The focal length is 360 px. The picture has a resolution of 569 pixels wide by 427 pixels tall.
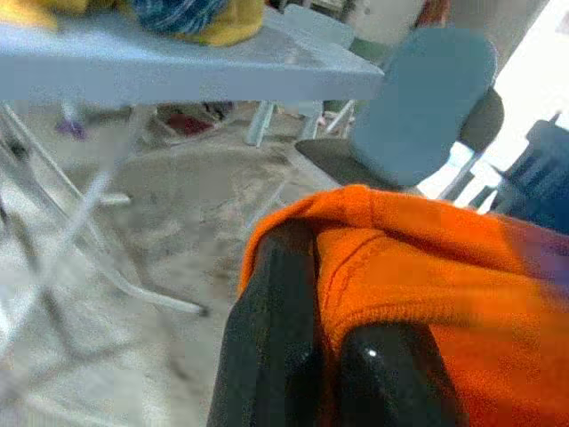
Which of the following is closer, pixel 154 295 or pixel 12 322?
pixel 12 322

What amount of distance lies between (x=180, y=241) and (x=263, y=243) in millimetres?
1081

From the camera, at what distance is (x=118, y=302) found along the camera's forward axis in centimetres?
89.1

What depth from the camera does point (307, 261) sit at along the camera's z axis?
0.070 metres

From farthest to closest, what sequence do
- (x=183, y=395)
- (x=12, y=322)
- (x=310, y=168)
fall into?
(x=310, y=168)
(x=183, y=395)
(x=12, y=322)

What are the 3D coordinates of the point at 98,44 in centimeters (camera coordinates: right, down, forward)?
(-15.2, -13.4, 28.8)

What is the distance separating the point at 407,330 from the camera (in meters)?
0.056

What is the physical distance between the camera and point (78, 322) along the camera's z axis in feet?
2.704

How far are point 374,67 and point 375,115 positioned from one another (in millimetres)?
487

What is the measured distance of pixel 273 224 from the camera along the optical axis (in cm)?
8.8

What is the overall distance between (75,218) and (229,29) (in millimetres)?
406

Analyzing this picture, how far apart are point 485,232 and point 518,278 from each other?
0.037ft

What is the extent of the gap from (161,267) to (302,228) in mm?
1005

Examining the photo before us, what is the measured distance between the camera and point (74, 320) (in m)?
0.822

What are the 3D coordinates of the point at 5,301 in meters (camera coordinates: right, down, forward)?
(-0.631, 0.197, 0.806)

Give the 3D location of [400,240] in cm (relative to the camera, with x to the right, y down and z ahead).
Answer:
(2.5, 0.6, 8.1)

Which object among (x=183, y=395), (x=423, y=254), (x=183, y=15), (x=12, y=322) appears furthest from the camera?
(x=183, y=395)

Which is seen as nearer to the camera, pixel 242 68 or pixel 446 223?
pixel 446 223

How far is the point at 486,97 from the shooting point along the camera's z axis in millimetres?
964

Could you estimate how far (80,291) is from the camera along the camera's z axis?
2.884 ft

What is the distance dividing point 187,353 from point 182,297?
15.6cm

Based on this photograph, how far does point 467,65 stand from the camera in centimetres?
94.2

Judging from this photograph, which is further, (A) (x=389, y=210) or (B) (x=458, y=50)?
(B) (x=458, y=50)
